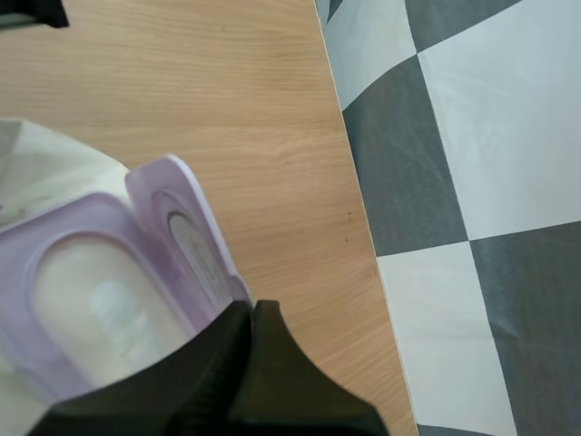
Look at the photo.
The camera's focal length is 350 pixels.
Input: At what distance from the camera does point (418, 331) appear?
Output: 31.9 cm
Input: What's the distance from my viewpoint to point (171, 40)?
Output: 23.4 cm
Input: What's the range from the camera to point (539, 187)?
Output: 23.9 cm
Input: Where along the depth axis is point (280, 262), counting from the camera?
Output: 25.3 cm
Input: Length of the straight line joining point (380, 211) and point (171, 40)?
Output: 21.7 cm
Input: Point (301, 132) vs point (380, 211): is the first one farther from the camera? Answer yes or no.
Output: no
